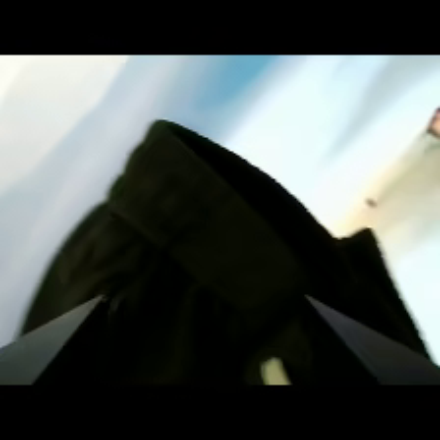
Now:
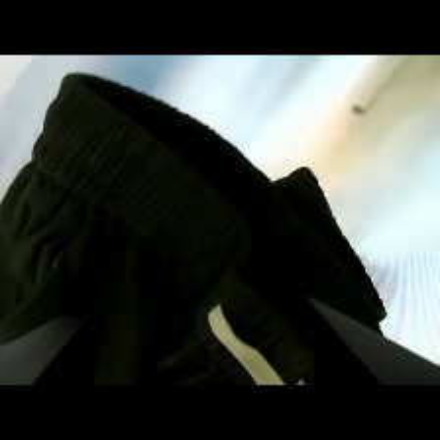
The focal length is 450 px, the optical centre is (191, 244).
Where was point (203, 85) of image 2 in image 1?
[252, 142]
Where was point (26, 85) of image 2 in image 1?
[73, 131]
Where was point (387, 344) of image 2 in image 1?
on the gripper
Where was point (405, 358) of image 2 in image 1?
on the gripper
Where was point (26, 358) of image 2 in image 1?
on the gripper
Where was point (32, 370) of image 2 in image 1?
on the gripper
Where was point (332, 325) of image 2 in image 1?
on the gripper
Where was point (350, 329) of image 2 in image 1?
on the gripper
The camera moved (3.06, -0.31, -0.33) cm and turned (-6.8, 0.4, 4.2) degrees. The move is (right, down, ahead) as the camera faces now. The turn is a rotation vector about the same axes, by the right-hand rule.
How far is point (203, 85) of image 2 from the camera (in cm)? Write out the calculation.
In image 1: (252, 142)
Lens distortion: small
With the camera's turn undone = (252, 142) rotated by (6.8, -0.4, -4.2) degrees = (241, 80)
Shift in x = 241 − 203 = 38 px
Pixels from centre = 241 − 191 = 50 px
Depth = (focal length × move right − pixels from centre × move ahead) ÷ shift = (450 × 3.06 − 50 × (-0.33)) ÷ 38 = (1377 − (-16.5)) ÷ 38 = 1393.5 ÷ 38 = 36.7 cm
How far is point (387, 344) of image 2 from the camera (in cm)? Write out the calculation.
In image 1: it moves with the camera, so can't triangulate
Estimated depth ≈ 14.4 cm
